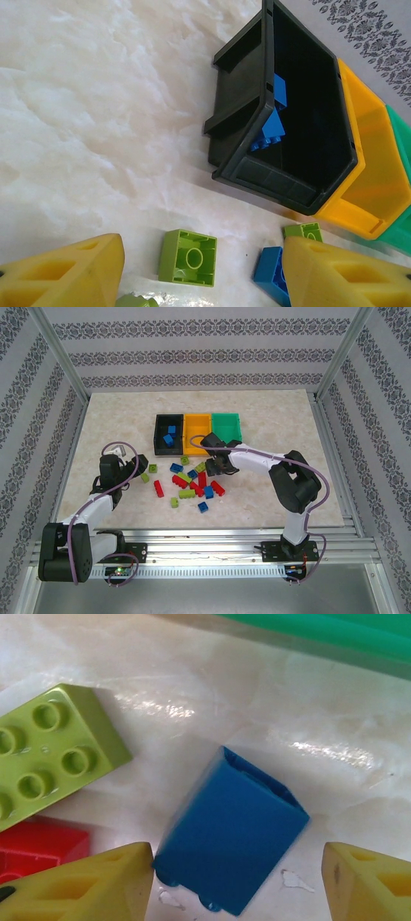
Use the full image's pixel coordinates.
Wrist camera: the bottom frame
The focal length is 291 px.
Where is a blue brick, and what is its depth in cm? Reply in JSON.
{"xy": [234, 837], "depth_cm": 8.1}
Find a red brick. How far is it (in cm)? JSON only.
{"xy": [41, 844], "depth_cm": 9.8}
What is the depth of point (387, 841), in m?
0.12
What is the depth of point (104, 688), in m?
0.11
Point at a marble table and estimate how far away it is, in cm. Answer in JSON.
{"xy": [347, 751], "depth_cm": 11.4}
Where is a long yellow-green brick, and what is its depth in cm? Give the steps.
Position in the image: (51, 751)
Edge pixels: (18, 707), (67, 795)
Span in the image = √((67 − 18)² + (795 − 707)²) = 101 px
Physical span ≈ 3.1 cm
Depth = focal length × physical span ÷ span in the image = 291 × 3.1 ÷ 101 = 8.9 cm
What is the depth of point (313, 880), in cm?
12.0
